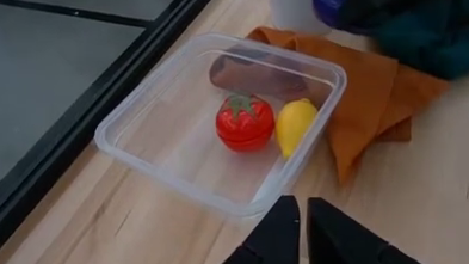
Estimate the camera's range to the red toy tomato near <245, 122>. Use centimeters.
33.8 cm.
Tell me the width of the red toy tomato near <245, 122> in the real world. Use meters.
0.052 m.
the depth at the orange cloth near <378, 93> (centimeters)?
33.8 cm.
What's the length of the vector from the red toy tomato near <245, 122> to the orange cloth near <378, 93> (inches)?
4.7 in.
